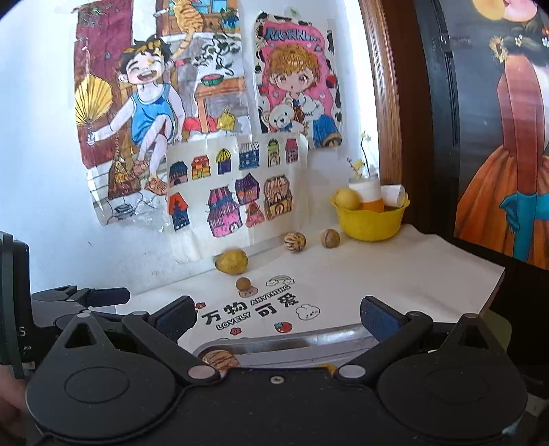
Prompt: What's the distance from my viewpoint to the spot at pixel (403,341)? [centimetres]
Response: Around 6.8 cm.

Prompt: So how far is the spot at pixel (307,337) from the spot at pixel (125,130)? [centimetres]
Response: About 49.3 cm apart.

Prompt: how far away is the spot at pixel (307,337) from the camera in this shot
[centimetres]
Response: 35.9 cm from the camera.

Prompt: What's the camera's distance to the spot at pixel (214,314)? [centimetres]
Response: 45.1 cm from the camera.

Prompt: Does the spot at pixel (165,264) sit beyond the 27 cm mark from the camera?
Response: yep

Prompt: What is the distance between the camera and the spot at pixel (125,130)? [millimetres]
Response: Looks like 406 mm.

